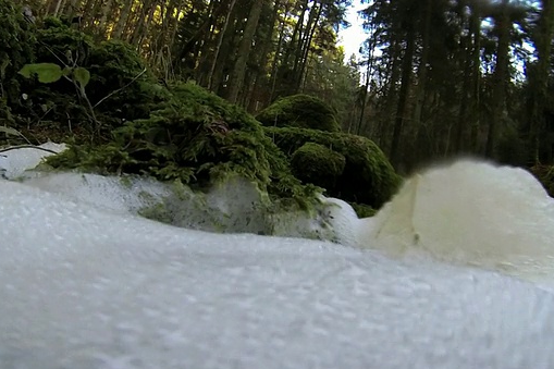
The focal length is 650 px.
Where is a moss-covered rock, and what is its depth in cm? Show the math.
Pixel: (194, 147)
Edge pixels: (50, 158), (314, 188)
Apparent size = √((314 - 50)² + (188 - 158)²) = 266 px
Real size ≈ 47.2 cm
Depth = focal length × real size / apparent size = 650 × 47.2 / 266 = 115.3 cm
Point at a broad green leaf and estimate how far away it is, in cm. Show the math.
Pixel: (42, 72)
Edge pixels: (19, 71), (61, 73)
Apparent size = √((61 - 19)² + (73 - 71)²) = 42 px
Real size ≈ 7.7 cm
Depth = focal length × real size / apparent size = 650 × 7.7 / 42 = 119.2 cm
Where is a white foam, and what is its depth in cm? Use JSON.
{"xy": [481, 222], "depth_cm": 89.7}
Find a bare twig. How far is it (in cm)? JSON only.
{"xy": [21, 147], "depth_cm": 109.5}
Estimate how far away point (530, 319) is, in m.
0.66
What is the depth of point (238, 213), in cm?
109.6
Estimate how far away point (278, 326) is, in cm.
62.8
